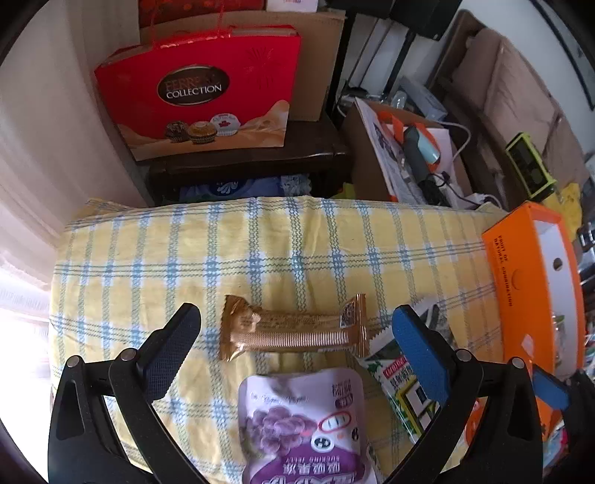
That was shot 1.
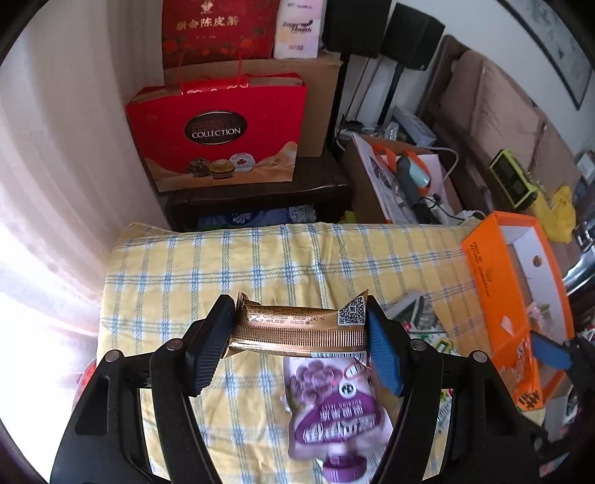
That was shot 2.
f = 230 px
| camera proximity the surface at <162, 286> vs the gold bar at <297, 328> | gold bar at <297, 328> |
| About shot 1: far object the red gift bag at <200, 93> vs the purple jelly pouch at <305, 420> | red gift bag |
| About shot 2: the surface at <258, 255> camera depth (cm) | 21.2 |
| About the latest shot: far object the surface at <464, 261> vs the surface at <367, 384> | surface at <464, 261> |
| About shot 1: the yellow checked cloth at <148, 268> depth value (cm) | 13.5 |
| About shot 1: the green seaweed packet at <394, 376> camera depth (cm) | 11.5 |
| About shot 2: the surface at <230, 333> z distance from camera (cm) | 10.5 |
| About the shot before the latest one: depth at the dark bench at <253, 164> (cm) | 41.9 |
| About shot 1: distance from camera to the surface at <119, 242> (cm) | 13.9 |
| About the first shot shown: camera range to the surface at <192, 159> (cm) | 39.3 |
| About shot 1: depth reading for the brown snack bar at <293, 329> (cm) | 11.5 |
